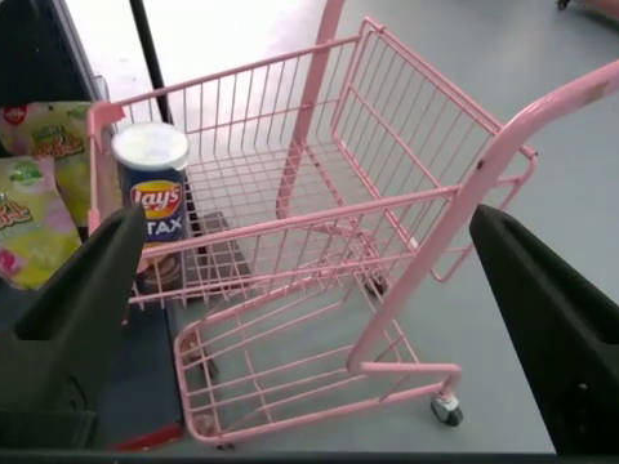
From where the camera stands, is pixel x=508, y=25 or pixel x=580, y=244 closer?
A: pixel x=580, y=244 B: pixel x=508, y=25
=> A
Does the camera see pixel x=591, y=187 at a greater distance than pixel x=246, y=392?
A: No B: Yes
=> B
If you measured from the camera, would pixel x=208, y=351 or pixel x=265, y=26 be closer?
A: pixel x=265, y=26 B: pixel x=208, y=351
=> B
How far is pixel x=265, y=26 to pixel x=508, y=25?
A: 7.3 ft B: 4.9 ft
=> B
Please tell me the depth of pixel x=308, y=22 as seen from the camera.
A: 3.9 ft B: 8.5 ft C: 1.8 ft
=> B
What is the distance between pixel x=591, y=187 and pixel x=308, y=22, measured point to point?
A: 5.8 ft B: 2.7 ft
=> A
